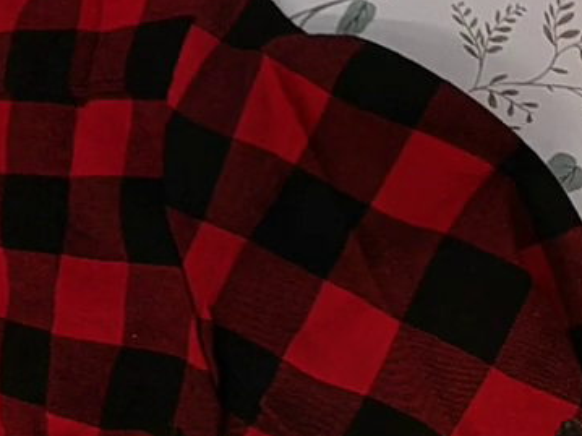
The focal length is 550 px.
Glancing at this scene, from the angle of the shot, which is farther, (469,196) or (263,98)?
(263,98)

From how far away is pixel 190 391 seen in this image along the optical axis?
9.34 inches

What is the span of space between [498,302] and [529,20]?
5.19 inches

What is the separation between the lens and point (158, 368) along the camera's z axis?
0.798 feet

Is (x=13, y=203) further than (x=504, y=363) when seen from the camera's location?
Yes

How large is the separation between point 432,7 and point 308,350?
165 millimetres

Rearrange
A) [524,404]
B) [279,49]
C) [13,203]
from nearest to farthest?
[524,404] → [279,49] → [13,203]

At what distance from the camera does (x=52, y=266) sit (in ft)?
0.866

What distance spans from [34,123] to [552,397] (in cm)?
27.6

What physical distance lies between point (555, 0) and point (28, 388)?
32.5 centimetres

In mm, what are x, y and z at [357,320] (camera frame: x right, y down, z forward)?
(27, 42, 223)

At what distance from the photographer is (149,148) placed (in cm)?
25.9

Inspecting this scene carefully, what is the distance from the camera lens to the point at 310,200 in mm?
236

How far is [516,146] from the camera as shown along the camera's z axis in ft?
0.666

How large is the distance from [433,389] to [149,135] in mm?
171

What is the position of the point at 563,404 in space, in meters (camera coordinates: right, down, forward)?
(0.098, 0.071, 0.179)

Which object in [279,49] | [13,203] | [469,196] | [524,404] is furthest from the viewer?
[13,203]

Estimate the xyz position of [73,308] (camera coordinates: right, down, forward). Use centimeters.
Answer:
(-10.8, 4.6, 25.8)

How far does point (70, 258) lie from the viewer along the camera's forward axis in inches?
10.32

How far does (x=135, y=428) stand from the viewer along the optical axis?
0.793ft

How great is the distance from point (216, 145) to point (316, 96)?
0.167ft

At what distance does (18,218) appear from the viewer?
0.272 meters
